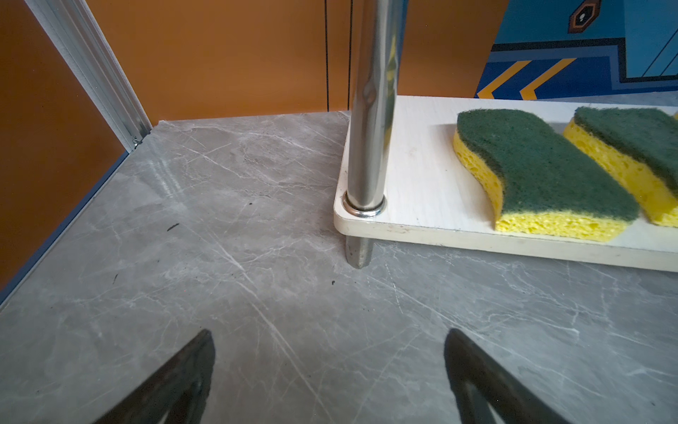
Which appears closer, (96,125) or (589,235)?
(589,235)

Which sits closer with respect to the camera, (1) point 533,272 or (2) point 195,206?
(1) point 533,272

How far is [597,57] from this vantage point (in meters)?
0.421

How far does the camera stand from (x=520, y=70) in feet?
1.390

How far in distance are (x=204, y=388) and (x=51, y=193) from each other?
38.3 cm

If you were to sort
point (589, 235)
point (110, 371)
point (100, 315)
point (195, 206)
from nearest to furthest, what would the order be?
point (589, 235) < point (110, 371) < point (100, 315) < point (195, 206)

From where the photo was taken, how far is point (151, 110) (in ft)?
1.370

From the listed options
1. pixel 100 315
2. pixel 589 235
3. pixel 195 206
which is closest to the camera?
pixel 589 235

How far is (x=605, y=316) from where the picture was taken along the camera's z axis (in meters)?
0.174

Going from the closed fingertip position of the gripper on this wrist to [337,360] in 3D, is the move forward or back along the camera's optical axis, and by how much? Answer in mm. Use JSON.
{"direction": "forward", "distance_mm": 66}

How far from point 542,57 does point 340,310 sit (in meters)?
0.534

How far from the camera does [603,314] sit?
175mm

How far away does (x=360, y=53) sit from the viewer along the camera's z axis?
0.103 metres

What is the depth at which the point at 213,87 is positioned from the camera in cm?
40.0

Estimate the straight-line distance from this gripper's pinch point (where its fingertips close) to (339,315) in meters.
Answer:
0.090

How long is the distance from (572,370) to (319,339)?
16.6 centimetres

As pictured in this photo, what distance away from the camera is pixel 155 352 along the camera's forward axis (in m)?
0.166

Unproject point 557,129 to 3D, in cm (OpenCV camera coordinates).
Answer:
(21.6, -6.9, 22.5)

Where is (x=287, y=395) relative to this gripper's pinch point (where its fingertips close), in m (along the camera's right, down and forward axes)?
(-0.026, 0.059, 0.054)

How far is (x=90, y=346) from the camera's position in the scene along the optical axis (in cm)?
17.0

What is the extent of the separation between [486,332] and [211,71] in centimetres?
47.1

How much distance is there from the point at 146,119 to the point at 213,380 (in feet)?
1.454

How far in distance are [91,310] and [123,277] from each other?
29 mm

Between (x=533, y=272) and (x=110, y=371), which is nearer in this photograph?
(x=110, y=371)

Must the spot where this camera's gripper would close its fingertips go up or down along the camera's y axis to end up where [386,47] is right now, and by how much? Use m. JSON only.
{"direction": "up", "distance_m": 0.113}

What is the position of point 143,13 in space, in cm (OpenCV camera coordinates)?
(-26.1, -25.4, 33.0)

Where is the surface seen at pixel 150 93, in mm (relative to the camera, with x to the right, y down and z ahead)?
(-302, -180, 398)
